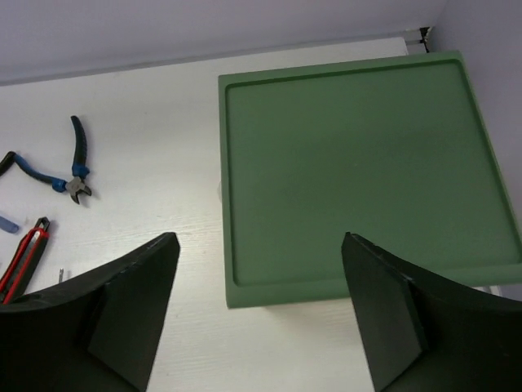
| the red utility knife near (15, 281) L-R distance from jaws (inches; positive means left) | +13.1 |
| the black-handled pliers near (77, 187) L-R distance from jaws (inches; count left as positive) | +10.6 |
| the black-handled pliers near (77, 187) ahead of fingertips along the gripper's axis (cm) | 23.2 |
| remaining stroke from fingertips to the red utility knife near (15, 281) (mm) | 110 |
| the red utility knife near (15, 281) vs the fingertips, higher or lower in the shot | lower |
